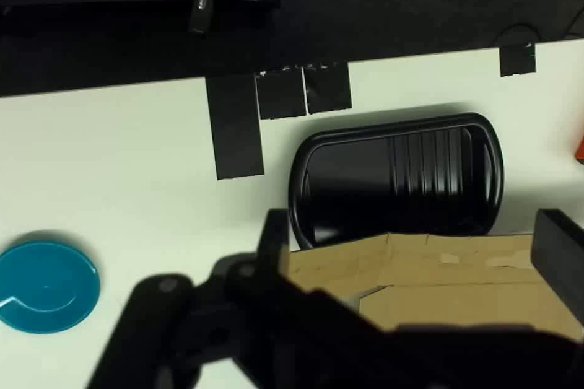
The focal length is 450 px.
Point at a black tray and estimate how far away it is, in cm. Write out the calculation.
Pixel: (400, 177)
Endpoints: (289, 189), (502, 171)
Apparent size = sqrt((502 - 289)^2 + (189 - 171)^2) = 214 px
Actual size: about 25.0 cm
Distance from the camera = focal length * actual size / apparent size = 450 * 25.0 / 214 = 52.6 cm
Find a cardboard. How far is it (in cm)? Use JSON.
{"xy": [420, 279], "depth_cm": 45.8}
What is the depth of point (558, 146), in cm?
58.3
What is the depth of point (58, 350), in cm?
47.0
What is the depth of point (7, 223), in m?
0.44
